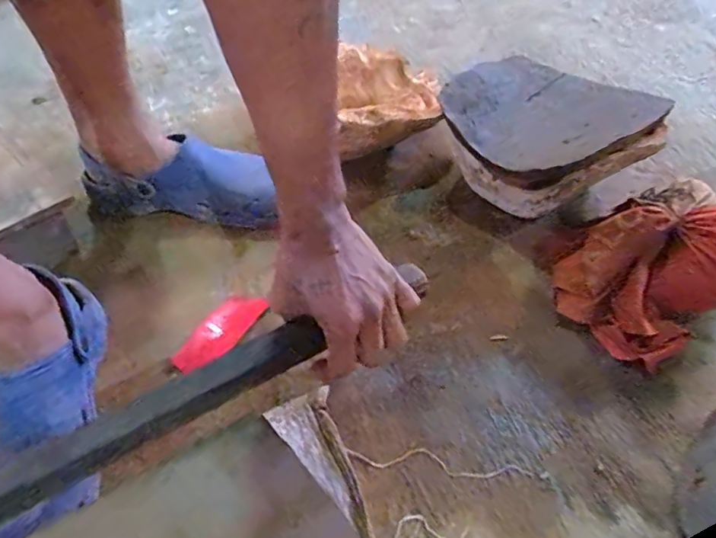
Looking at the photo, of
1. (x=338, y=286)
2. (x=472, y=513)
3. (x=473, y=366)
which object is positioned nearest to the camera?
(x=338, y=286)

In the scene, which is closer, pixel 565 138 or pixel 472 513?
pixel 472 513

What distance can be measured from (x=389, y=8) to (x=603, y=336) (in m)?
0.781

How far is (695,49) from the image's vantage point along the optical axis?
896 millimetres

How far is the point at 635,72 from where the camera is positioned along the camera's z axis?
34.87 inches

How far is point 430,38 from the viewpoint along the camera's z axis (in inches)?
37.85

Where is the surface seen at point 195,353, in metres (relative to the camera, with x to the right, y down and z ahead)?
(-0.168, 0.087, 0.554)

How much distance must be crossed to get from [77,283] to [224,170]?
0.704 ft

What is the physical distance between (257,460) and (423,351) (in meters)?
0.223

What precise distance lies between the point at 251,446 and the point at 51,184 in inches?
15.83

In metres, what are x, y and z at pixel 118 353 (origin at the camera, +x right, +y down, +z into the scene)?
(-0.243, 0.086, 0.548)

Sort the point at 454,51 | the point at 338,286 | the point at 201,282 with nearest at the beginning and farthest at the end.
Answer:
1. the point at 338,286
2. the point at 201,282
3. the point at 454,51

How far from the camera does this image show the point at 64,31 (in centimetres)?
49.3

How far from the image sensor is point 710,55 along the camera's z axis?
860 mm

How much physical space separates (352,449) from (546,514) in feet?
0.592

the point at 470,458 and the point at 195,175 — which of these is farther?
the point at 195,175

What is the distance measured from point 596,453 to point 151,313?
0.482 meters

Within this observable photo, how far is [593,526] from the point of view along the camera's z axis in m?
0.444

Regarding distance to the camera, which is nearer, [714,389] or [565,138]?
[714,389]

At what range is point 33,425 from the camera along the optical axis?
0.447 metres

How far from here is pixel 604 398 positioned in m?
0.511

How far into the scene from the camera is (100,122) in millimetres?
546

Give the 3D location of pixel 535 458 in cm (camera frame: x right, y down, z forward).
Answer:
(16.6, 17.6, 48.0)
